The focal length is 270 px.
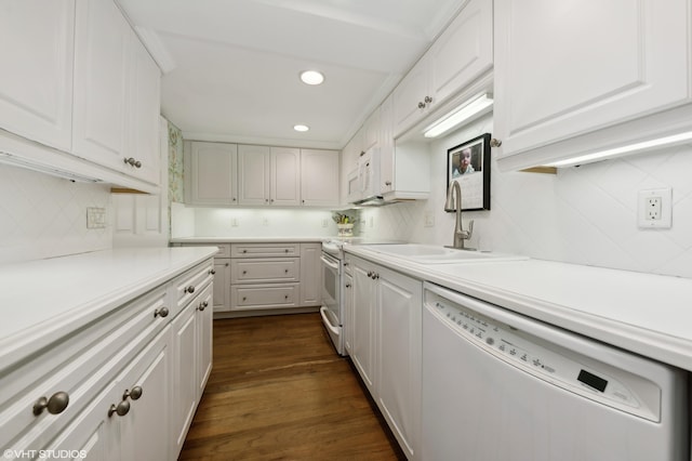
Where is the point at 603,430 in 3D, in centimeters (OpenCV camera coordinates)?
(42, 33, 43)

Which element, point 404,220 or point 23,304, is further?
point 404,220

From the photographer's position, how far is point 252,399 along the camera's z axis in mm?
1591

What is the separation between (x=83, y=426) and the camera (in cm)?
53

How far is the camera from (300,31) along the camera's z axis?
4.91 feet

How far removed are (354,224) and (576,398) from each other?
3.42 metres

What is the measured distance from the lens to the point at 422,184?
2.07 meters

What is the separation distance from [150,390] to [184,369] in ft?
1.18

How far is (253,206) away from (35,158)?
2.72m

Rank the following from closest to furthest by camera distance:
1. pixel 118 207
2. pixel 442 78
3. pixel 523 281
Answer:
1. pixel 523 281
2. pixel 442 78
3. pixel 118 207

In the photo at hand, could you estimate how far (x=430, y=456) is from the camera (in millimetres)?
922

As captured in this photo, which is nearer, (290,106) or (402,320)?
(402,320)

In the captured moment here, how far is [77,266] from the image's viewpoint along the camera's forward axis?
104cm

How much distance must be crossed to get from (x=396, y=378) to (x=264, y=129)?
2957 mm

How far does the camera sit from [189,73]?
196 cm

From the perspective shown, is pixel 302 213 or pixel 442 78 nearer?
pixel 442 78

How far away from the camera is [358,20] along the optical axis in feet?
4.73

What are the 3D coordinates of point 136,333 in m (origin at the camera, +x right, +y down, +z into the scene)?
(-0.60, 0.29, 0.76)

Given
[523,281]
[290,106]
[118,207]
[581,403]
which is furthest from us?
[290,106]

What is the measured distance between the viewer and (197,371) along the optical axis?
1.39 metres

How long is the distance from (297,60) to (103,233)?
1.69 m

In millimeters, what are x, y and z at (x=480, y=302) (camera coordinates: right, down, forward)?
(357, 191, 704)

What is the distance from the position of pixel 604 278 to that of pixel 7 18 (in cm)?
189
